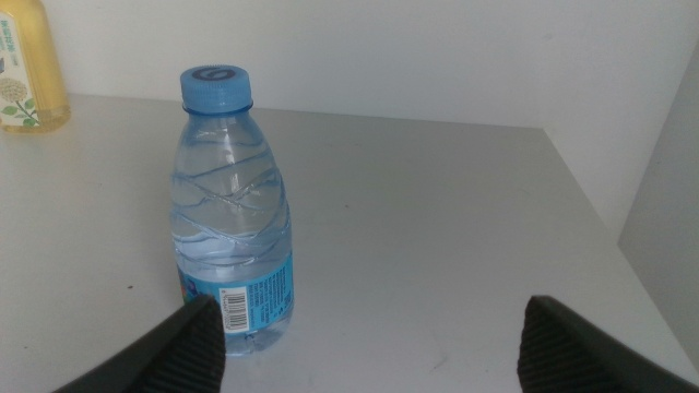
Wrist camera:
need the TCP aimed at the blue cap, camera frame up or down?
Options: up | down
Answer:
up
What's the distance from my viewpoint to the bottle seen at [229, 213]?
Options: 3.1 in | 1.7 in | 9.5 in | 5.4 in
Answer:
9.5 in
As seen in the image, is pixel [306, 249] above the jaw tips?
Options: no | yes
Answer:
yes
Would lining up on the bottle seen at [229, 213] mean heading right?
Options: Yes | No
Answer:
No
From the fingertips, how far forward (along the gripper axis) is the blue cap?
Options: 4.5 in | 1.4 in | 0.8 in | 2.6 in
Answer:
4.5 in
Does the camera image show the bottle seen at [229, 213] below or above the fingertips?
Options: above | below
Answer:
above
